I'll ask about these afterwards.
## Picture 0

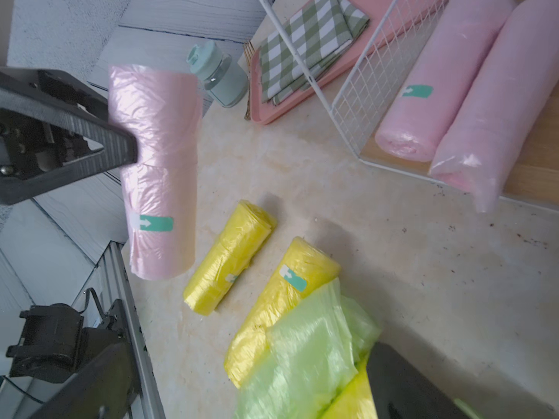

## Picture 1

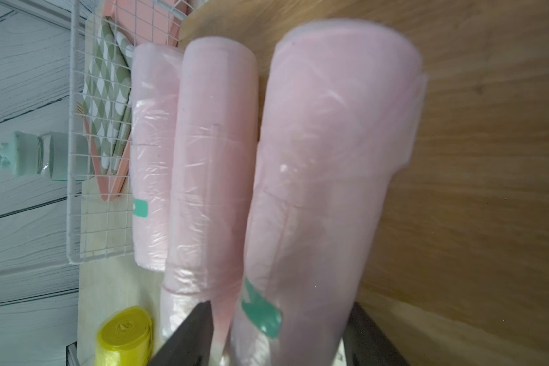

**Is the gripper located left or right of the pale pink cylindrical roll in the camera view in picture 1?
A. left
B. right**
B

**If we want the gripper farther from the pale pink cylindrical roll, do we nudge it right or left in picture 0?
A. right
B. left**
B

